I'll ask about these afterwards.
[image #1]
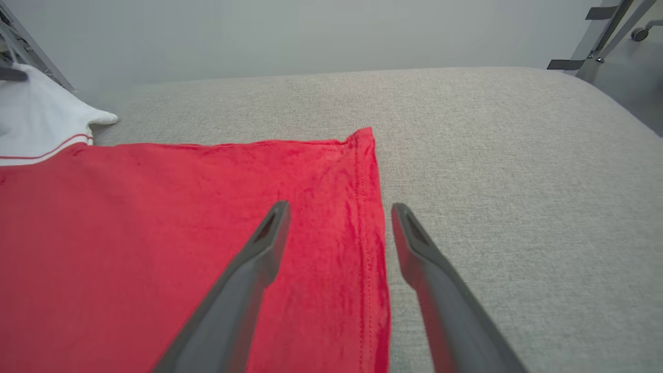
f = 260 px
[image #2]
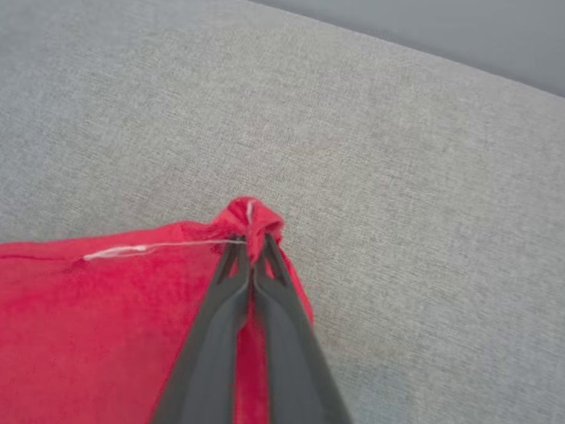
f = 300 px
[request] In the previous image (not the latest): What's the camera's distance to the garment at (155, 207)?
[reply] About 18.0 centimeters.
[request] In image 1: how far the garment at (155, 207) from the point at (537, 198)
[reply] Straight line: 27.0 centimeters.
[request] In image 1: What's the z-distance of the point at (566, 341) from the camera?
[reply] That's 12.2 centimeters.
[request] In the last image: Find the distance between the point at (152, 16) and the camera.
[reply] Maybe 20.2 centimeters.
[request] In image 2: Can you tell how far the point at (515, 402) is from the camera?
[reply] About 16.1 centimeters from the camera.
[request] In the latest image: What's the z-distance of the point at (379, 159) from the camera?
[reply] I'd say 18.3 centimeters.
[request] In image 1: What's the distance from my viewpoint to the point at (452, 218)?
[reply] 16.8 centimeters, roughly.
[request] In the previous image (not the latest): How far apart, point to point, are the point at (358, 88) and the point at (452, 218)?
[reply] The distance is about 18.2 centimeters.
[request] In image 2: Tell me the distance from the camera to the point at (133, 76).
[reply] Its depth is about 18.5 centimeters.
